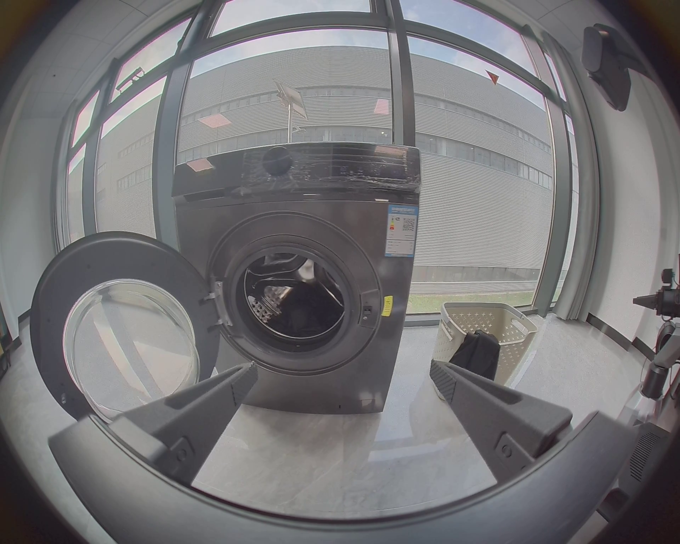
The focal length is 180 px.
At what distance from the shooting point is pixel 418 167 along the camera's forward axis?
0.332 meters

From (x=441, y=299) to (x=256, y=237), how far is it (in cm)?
123.0

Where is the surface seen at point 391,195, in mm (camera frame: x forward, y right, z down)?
(353, 104, -155)

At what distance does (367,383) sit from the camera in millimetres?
517

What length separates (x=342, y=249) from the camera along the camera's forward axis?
397mm

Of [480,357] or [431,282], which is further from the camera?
[431,282]

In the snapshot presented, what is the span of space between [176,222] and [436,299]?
4.599ft

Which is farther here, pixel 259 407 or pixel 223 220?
pixel 259 407

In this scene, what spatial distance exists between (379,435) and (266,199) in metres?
0.789

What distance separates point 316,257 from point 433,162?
0.997m

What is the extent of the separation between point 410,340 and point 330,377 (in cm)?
68.3

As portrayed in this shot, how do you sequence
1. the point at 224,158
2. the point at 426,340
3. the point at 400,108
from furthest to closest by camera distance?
1. the point at 426,340
2. the point at 400,108
3. the point at 224,158

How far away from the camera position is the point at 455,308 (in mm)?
718

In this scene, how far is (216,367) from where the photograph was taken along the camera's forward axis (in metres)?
0.510

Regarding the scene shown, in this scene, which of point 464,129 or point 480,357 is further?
point 464,129

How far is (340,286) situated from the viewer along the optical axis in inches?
16.54

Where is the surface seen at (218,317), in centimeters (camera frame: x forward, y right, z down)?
(42.5, -32.2, 12.0)

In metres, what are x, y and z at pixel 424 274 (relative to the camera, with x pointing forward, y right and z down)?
(1.133, 0.544, 0.017)

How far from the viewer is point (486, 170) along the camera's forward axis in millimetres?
902

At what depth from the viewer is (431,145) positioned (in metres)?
0.875

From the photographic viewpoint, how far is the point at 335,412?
568mm

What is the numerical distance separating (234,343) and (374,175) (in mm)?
575

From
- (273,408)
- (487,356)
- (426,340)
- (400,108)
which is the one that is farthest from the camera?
(426,340)
